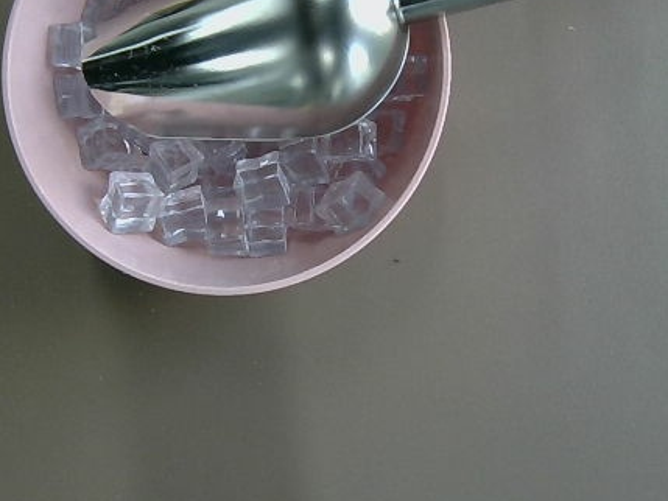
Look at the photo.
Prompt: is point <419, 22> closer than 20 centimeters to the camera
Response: Nope

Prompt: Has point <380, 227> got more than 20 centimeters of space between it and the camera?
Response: Yep

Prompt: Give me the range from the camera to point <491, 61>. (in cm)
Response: 40.6 centimeters

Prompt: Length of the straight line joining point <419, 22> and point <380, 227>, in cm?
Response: 9.5 centimeters

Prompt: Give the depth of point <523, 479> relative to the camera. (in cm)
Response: 40.7 centimeters

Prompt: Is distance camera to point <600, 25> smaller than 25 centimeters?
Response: Nope

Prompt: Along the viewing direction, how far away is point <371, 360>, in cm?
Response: 41.1 centimeters

